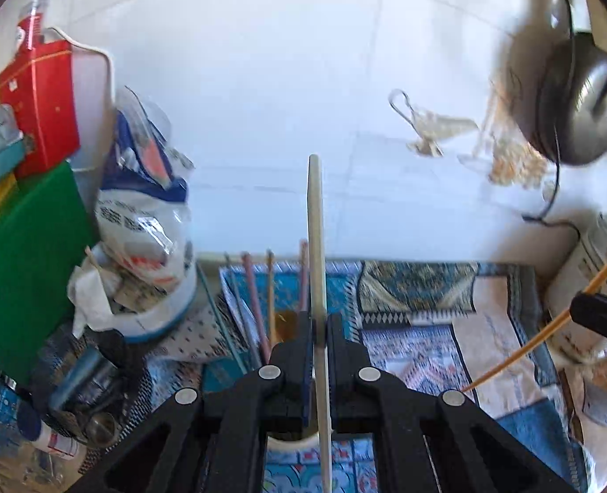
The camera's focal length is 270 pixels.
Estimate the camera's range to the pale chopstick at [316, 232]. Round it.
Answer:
12 centimeters
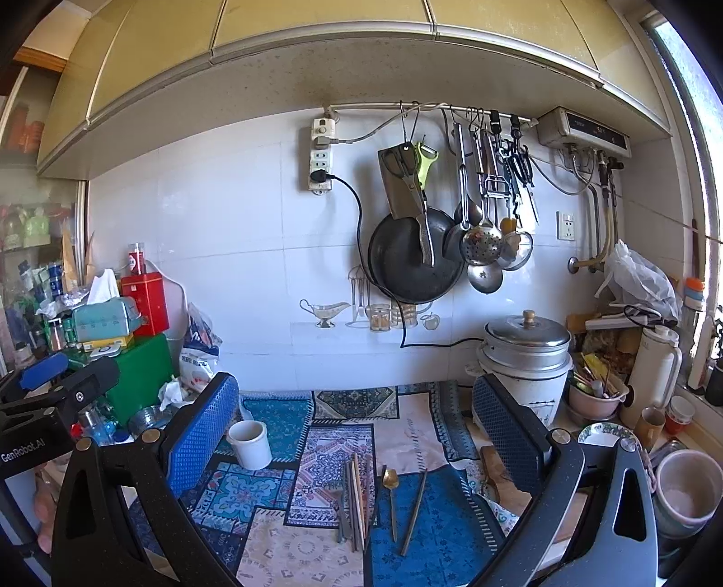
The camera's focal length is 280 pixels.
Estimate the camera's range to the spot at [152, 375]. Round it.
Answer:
62 centimeters
